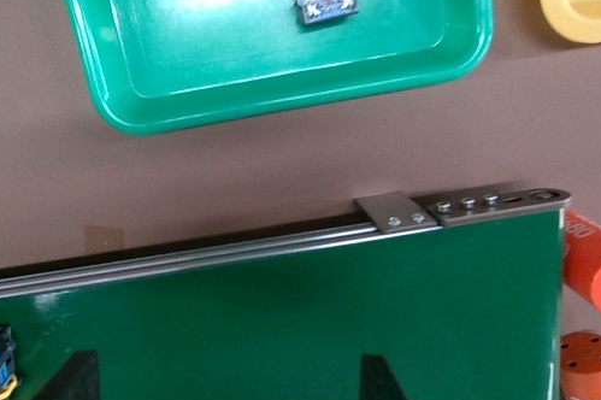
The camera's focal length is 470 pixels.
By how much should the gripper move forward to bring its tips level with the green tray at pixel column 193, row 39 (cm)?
I'd say 15.9 centimetres.
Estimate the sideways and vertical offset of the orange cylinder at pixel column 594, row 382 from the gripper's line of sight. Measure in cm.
The offset is 26.5 centimetres to the right and 10.2 centimetres down.
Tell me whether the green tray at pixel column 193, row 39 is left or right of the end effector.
Left, judging by the image.
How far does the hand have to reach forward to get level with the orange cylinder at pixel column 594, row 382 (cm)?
17.6 centimetres or so.
